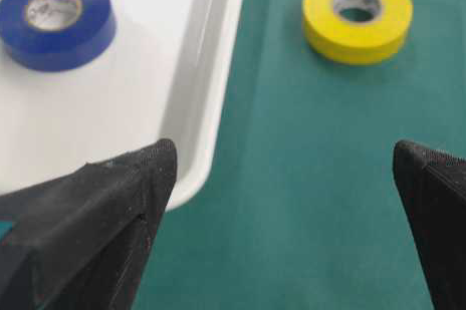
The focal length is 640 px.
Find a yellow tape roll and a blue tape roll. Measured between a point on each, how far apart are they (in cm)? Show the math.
Yellow tape roll: at (358, 10), depth ≈ 45.7 cm
Blue tape roll: at (54, 18), depth ≈ 43.8 cm
Difference in the image plane ≈ 21.1 cm
Depth difference = 45.7 - 43.8 = 1.9 cm
Straight-line distance = √(difference in the image plane² + depth difference²) = √(21.1² + 1.9²) = 21.2 cm
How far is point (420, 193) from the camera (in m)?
0.141
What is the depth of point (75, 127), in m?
0.399
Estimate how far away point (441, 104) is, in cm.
41.8
